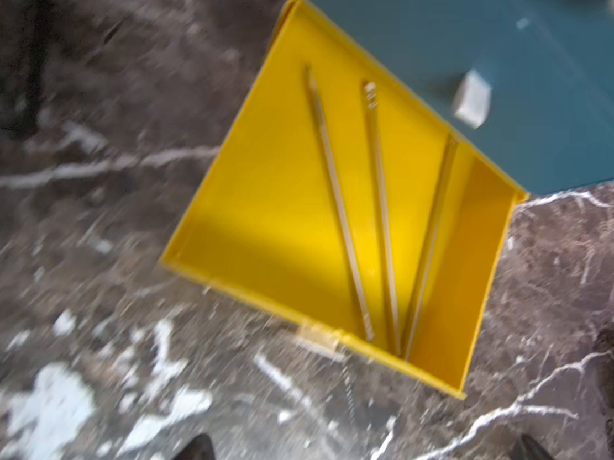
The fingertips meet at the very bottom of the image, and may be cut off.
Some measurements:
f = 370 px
What left-right and up-down translation of the end effector aligns it with the white eraser seen at (472, 100), leaving depth alone (inches)?
Answer: Right by 2.1 in and up by 2.6 in.
How much approach distance remains between the fingertips and the white eraser seen at (472, 100) (inches)?
Answer: Approx. 5.1 in.
How far ahead, along the approach direction, is the pulled-out yellow drawer seen at (258, 241) from the gripper fingers (inches)?
Answer: Approx. 6.1 in.
to reach the pulled-out yellow drawer seen at (258, 241) do the jaws go right? (yes/no)
Answer: No.
